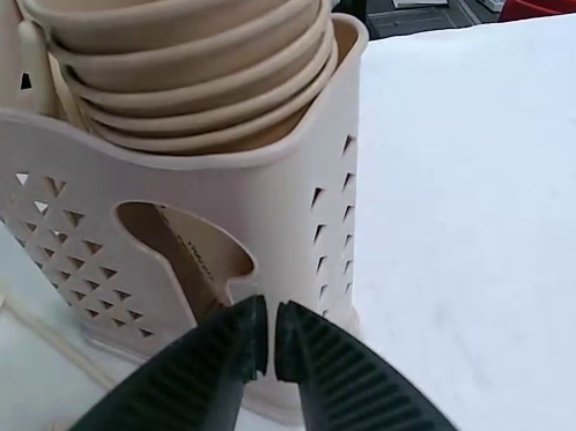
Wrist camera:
(1) How far from the basket at (292, 178) is the point at (170, 280)?
Solution: 3.0 inches
(2) How far is the basket at (292, 178) from where the picture was taken?
Solution: 5.2 inches
(3) Is the point at (51, 172) further away from the camera than the point at (383, 253)?
Solution: nope
(4) How much distance lies between the point at (58, 175) and the point at (182, 305), point to point?
Solution: 2.6 inches
(5) Who is nearer to the camera, the point at (182, 305) or the point at (58, 175)?
Solution: the point at (58, 175)
(6) distance from camera to the point at (46, 147)?
Solution: 6.1 inches
